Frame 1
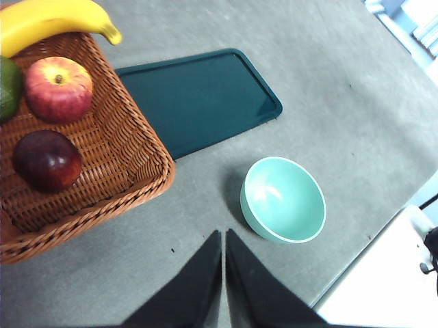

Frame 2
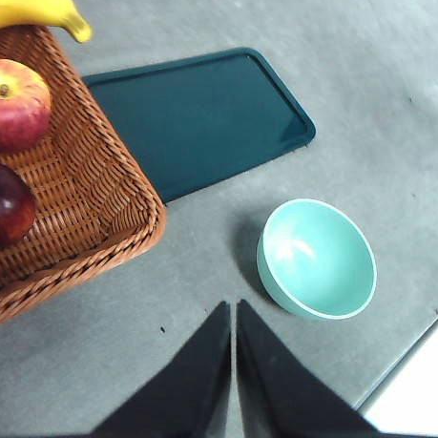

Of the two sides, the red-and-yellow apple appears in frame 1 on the left.
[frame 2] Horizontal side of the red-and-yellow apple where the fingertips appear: right
